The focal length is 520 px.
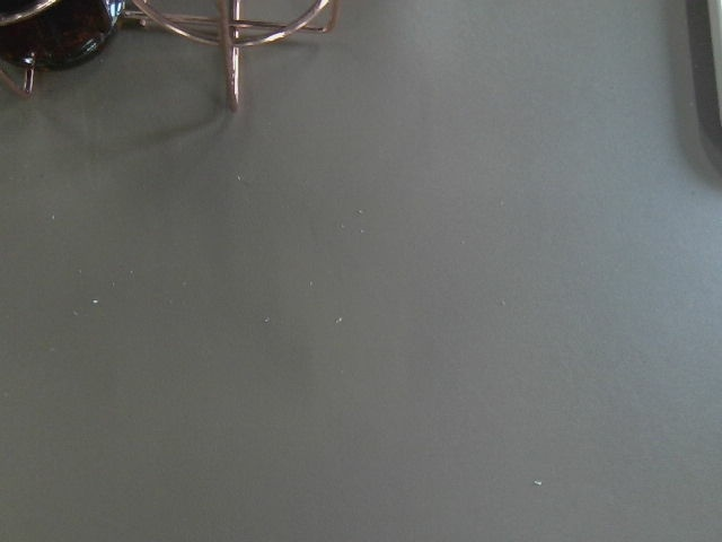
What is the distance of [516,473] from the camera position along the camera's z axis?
25.2cm

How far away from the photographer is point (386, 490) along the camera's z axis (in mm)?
239

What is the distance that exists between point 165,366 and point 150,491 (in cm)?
5.2

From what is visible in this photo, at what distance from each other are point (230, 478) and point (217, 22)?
0.211 metres

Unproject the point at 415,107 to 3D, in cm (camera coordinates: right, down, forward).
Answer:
(2.8, -8.5, 26.8)

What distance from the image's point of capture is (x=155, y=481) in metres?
0.221

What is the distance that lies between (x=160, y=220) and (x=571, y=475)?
0.230 metres

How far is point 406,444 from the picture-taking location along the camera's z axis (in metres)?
0.244

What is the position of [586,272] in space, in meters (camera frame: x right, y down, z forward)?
(0.117, -0.001, 0.274)

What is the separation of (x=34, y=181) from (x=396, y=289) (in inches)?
6.64

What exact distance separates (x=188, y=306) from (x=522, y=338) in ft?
0.527

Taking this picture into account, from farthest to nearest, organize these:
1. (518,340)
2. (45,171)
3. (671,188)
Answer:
(671,188)
(518,340)
(45,171)

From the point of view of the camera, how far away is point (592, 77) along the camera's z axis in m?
0.291

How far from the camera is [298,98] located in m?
0.257

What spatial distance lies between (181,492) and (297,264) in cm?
11.0

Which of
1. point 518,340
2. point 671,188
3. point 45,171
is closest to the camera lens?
point 45,171

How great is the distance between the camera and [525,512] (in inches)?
9.84

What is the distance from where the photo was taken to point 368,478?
238 mm

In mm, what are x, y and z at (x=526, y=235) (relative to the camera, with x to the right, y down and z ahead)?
(85, -20, 270)

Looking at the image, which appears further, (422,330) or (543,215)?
(543,215)

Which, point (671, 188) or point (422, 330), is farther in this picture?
point (671, 188)

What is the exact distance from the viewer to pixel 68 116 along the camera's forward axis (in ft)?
0.770

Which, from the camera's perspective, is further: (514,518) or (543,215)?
(543,215)
